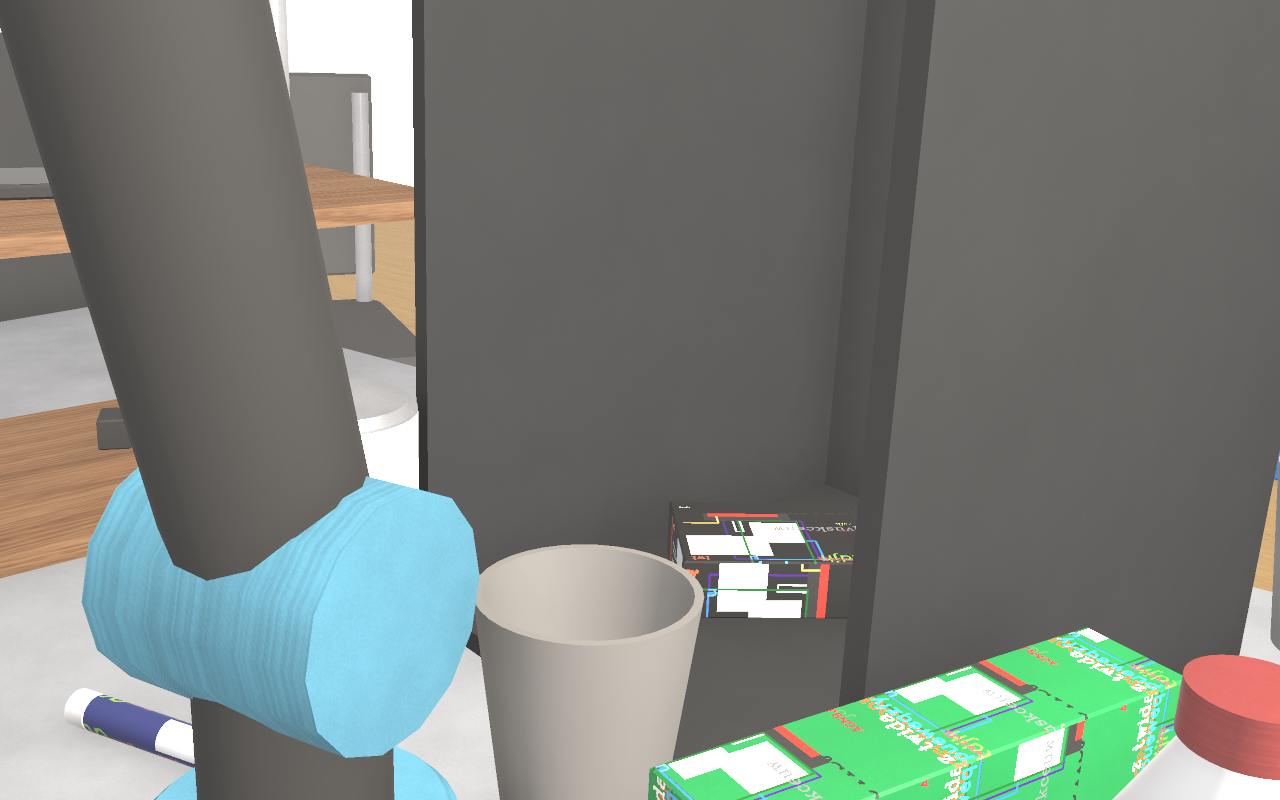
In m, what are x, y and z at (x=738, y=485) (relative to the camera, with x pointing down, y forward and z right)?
(0.047, 0.710, 0.055)

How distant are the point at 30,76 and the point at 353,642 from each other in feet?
0.512

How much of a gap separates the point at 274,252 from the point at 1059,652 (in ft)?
0.866

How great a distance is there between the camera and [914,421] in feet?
1.214

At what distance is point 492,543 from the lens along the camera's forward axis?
60.5 cm

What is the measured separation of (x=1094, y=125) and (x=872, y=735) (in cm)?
19.7

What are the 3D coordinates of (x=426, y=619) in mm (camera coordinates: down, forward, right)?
(62, 363, -61)

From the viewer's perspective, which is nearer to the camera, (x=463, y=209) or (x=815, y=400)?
(x=463, y=209)

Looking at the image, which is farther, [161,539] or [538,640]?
[538,640]

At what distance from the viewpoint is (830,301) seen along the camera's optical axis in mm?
722

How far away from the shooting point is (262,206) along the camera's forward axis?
11.63 inches

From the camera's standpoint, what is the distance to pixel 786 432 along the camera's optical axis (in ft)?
2.381

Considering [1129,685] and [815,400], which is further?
[815,400]

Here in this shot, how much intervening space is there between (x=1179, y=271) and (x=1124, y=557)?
4.28 inches

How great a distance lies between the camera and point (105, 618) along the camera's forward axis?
35.3 cm

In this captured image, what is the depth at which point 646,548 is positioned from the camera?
25.97 inches

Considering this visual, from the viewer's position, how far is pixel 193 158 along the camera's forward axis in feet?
0.921
